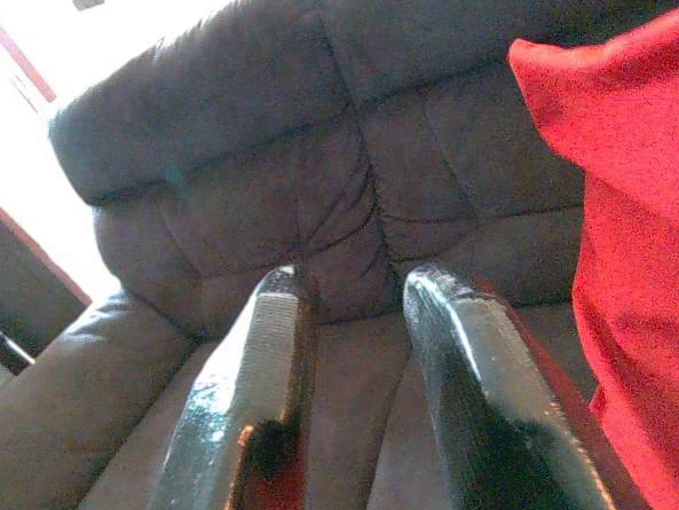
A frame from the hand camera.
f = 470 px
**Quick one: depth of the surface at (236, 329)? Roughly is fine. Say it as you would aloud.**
seven centimetres

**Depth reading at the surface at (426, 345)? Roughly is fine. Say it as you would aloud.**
eight centimetres

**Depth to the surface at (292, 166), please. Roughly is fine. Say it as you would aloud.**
sixty-nine centimetres

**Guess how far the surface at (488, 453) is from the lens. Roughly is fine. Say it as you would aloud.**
six centimetres

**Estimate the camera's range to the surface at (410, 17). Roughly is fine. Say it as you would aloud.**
fifty-three centimetres

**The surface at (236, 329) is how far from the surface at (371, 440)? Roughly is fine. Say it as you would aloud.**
fifty centimetres

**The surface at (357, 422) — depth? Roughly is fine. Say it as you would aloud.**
fifty-five centimetres

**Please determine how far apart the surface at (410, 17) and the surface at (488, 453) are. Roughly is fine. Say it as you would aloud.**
fifty-six centimetres

